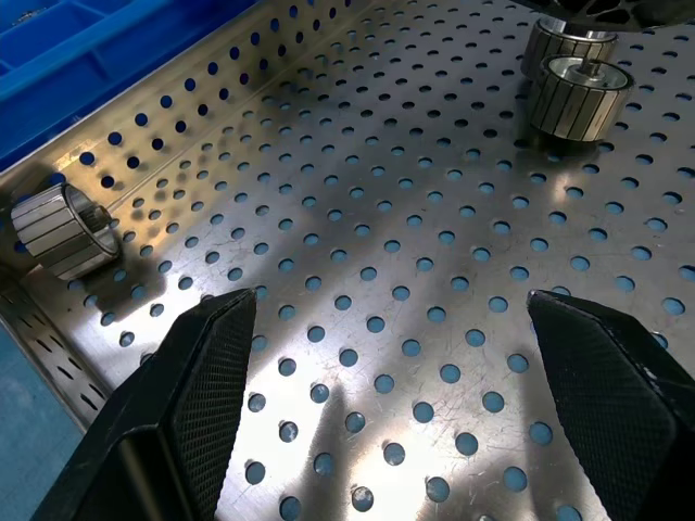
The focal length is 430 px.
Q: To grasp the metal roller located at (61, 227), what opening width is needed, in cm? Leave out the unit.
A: 3.1
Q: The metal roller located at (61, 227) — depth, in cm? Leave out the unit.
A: 15.5
